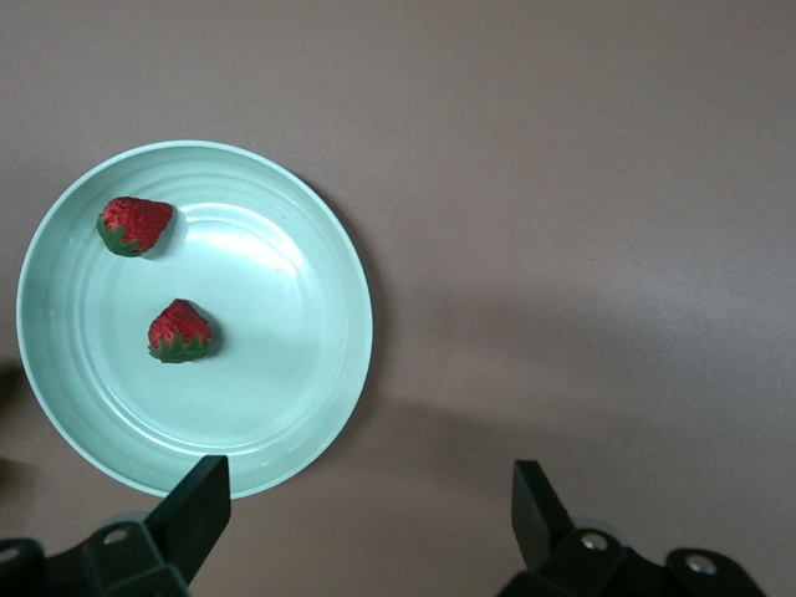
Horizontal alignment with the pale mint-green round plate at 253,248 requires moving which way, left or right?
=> left
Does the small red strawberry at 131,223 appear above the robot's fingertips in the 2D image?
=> yes
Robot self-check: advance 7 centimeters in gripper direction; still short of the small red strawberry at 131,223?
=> yes
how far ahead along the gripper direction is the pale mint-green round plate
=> 12.1 centimeters
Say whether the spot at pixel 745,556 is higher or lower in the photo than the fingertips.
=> lower
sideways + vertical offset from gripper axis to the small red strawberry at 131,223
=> left: 13.4 centimeters, up: 9.7 centimeters
